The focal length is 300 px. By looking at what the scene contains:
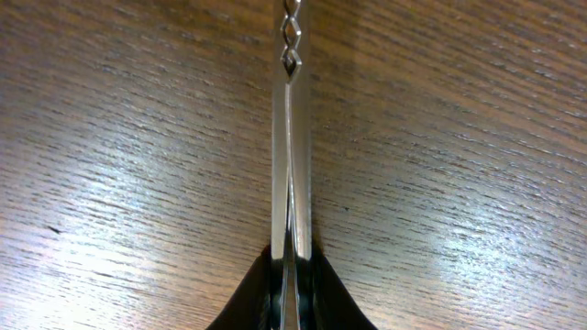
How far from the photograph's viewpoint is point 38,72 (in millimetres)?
71

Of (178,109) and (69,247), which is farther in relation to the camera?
(69,247)

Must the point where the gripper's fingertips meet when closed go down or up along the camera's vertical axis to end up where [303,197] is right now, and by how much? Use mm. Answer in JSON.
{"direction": "up", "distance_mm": 25}

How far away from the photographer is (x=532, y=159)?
78 mm

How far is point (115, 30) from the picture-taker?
0.067 m

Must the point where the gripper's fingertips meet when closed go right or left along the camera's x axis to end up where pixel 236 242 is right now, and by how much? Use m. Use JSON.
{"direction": "left", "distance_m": 0.017}

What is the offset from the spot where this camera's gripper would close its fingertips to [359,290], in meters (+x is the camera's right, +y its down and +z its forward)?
(0.023, 0.008, 0.004)

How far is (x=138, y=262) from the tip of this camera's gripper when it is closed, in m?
0.050

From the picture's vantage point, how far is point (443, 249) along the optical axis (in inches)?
3.60

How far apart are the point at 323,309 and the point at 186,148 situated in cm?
5.2

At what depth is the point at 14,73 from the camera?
7.2 centimetres

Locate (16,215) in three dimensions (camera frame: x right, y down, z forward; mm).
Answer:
(-85, 15, 90)

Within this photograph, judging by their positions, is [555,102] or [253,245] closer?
[555,102]

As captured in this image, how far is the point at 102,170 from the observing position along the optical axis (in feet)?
0.271

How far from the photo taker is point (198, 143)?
7.8 centimetres

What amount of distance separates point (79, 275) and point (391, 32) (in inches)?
4.78

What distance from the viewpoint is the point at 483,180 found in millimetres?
81

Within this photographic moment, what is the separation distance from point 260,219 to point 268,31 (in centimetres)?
5.1

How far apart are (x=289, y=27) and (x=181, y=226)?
64 millimetres

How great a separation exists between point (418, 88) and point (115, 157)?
0.081 m

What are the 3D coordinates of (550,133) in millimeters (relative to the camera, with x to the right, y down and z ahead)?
(65, -8, 74)

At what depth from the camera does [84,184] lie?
0.085 metres

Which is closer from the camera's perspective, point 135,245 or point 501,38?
point 501,38

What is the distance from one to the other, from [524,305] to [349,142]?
8.7 centimetres

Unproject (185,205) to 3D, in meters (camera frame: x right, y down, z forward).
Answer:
(-0.032, 0.012, 0.087)
